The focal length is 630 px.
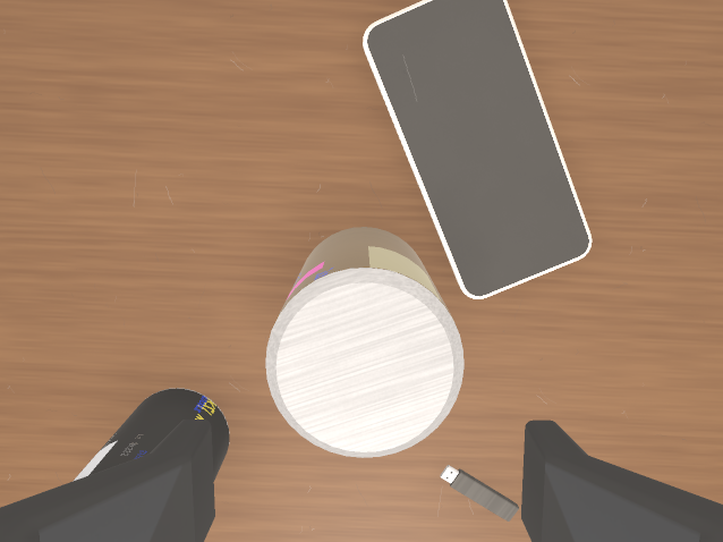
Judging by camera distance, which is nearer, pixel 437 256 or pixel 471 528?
pixel 437 256

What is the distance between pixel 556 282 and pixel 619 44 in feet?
0.391

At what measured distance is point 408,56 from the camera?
0.298 metres

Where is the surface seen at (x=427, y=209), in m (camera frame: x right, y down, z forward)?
(0.033, -0.031, 0.319)

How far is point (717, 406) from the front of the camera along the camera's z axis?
1.111 ft

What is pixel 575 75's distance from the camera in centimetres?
30.7

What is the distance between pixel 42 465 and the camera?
0.345m

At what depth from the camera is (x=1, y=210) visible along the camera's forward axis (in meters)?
0.319

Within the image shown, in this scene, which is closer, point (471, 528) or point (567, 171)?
point (567, 171)

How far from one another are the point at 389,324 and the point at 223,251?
0.145 meters

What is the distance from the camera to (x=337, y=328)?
20.4 cm

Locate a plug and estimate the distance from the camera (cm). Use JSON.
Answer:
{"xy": [479, 492], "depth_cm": 34.2}

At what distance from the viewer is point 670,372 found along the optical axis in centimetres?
33.5

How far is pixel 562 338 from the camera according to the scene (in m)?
0.332

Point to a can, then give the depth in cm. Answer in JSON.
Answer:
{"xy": [364, 347], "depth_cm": 20.5}

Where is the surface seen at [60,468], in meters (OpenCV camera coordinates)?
(-0.164, 0.108, 0.345)

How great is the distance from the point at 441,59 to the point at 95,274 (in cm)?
20.3

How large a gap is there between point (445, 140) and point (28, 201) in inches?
8.26

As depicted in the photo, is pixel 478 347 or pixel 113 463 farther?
pixel 478 347

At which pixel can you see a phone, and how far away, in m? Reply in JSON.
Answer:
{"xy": [478, 141], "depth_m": 0.305}
